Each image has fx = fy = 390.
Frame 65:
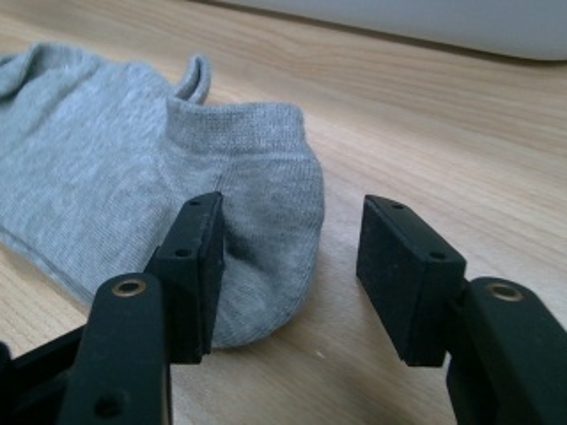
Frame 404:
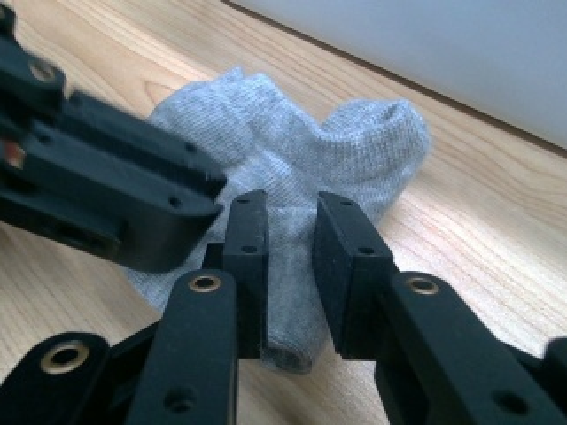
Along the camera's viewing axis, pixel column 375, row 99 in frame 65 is 143 mm out.
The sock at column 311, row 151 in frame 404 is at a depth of 100 mm.
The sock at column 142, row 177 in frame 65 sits 109 mm from the camera.
